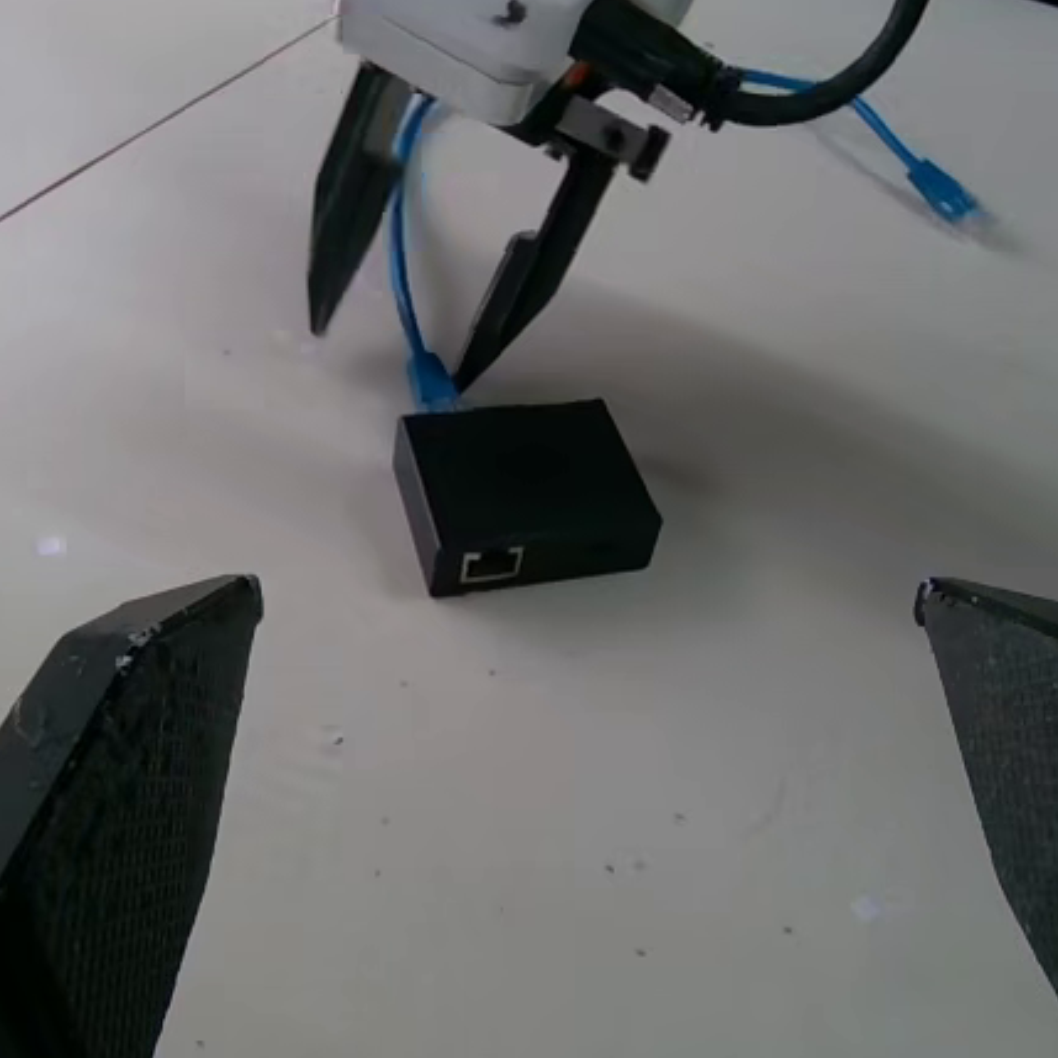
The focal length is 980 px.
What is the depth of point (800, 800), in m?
0.19
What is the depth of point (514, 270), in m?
0.24
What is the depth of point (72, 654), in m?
0.07
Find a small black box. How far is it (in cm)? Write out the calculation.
Position in the image: (526, 492)
Edges: (406, 509), (638, 476)
Size in the image = √((638 − 406)² + (509 − 476)²) = 234 px
Physical size ≈ 5.4 cm
Distance from the camera = focal length × physical size / size in the image = 980 × 5.4 / 234 = 22.6 cm
